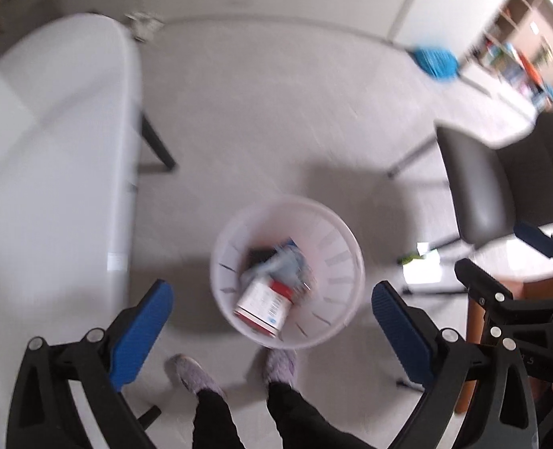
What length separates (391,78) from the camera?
134.7cm

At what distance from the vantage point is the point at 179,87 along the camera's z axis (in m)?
1.12

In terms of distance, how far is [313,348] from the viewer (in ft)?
2.73

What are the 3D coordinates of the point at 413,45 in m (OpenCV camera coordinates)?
(1.148, -1.472, 1.394)

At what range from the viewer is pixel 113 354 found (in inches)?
2.29

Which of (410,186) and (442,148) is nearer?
(442,148)

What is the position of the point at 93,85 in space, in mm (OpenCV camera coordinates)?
(-222, -168, 200)

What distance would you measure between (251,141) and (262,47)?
804 millimetres

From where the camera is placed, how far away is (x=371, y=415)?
2.487ft

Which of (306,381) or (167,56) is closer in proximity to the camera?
(306,381)

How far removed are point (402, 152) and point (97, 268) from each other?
53.03 inches

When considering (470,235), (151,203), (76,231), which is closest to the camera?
(76,231)

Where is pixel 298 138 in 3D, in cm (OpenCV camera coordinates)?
(10.5, -39.7, 108.7)

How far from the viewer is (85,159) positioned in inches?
6.77

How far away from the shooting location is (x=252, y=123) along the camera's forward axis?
42.81 inches

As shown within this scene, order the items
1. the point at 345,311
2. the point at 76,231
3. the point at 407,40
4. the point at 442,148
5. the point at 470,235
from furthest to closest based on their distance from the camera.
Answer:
the point at 407,40 > the point at 442,148 > the point at 470,235 > the point at 345,311 > the point at 76,231

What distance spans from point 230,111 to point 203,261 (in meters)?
0.72

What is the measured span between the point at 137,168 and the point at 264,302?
899 millimetres

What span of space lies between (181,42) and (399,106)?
4.980 ft

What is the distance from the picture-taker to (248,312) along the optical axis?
380 mm

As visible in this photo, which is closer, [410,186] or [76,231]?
[76,231]

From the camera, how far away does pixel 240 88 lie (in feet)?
3.78

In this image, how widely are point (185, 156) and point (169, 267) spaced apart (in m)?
0.49
